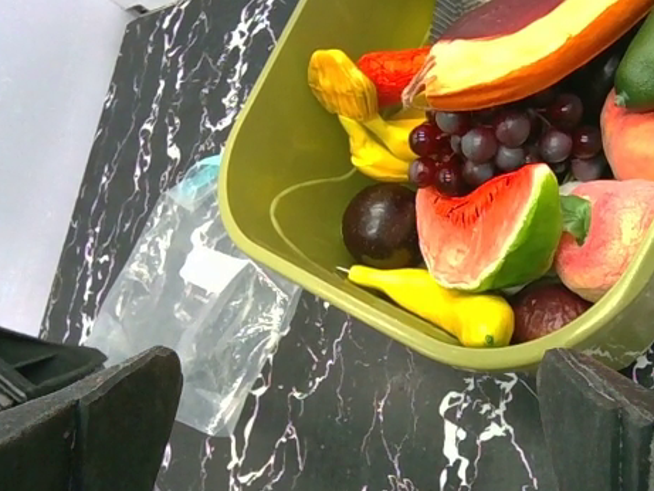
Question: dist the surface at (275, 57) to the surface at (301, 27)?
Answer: 1 in.

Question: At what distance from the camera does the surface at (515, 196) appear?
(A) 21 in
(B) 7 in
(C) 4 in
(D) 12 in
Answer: D

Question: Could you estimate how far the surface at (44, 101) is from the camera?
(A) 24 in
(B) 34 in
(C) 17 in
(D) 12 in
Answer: B

